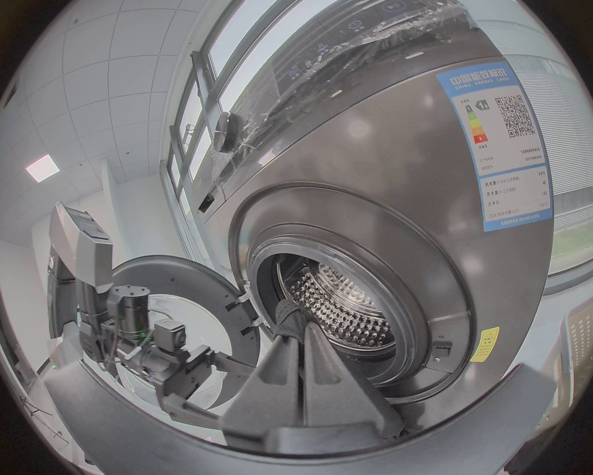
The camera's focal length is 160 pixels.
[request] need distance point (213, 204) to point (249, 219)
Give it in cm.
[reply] Roughly 12.2 centimeters
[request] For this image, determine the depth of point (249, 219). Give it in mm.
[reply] Roughly 260 millimeters
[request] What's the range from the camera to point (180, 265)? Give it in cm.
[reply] Roughly 30.5 centimeters
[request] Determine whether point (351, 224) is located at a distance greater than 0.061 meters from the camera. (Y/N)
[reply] Y
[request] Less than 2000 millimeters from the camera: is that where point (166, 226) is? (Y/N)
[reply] N
